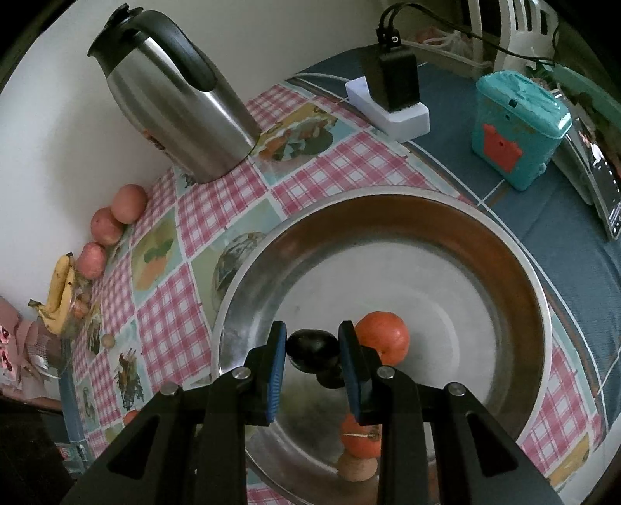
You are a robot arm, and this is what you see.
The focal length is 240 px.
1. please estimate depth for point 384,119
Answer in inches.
~7.8 inches
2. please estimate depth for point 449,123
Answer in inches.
~7.8 inches
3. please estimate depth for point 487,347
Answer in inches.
~4.9 inches
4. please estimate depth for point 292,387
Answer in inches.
~6.5 inches
